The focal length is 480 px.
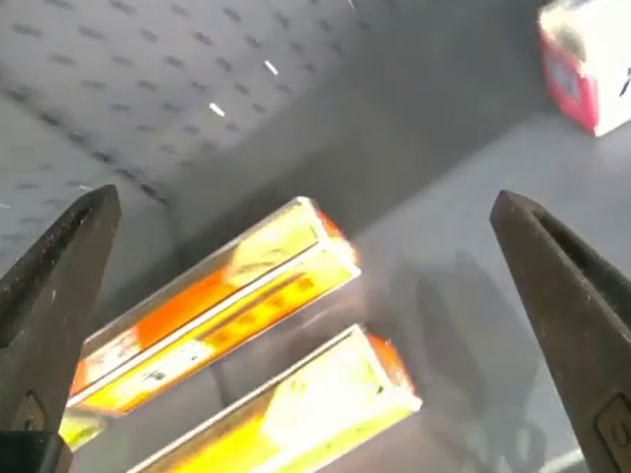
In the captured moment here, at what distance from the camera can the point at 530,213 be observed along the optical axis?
0.117 m

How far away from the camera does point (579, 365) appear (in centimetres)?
9.7

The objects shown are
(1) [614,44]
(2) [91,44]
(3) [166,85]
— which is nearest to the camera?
(1) [614,44]

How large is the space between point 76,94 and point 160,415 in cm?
21.5

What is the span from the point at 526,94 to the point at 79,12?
0.268 m

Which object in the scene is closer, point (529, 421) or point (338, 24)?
point (529, 421)

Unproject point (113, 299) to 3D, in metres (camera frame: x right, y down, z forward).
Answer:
(-0.161, 0.050, 0.366)

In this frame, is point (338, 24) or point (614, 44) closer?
point (614, 44)

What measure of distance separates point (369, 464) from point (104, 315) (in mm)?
235

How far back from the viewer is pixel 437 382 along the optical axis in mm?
243

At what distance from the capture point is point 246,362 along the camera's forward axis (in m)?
0.293

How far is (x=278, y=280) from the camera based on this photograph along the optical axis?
0.265m

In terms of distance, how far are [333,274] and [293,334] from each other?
4.6 cm

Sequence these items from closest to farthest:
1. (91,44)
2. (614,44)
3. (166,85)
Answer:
1. (614,44)
2. (91,44)
3. (166,85)

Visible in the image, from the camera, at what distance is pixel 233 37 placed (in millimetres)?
315

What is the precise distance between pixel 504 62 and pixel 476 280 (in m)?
0.151

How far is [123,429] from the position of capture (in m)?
0.306

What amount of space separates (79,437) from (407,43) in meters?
0.364

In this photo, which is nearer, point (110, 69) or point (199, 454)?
point (199, 454)

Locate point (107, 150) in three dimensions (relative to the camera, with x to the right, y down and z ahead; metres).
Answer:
(-0.151, -0.063, 0.332)

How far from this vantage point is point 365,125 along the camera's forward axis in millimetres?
341

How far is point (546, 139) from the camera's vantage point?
0.279m

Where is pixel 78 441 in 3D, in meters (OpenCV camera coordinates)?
(-0.161, 0.139, 0.307)
